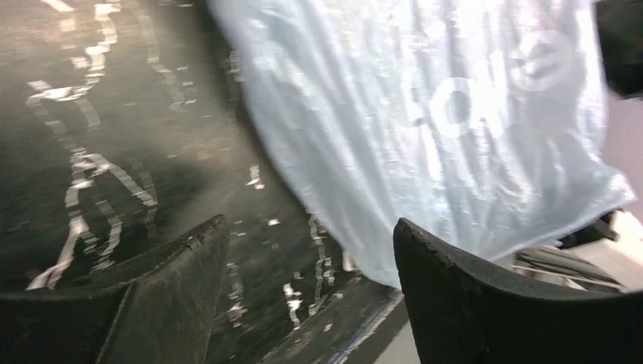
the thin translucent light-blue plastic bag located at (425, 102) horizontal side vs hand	right
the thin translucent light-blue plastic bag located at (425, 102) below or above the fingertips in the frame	above
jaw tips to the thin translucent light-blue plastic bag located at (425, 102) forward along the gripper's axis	9.4 centimetres
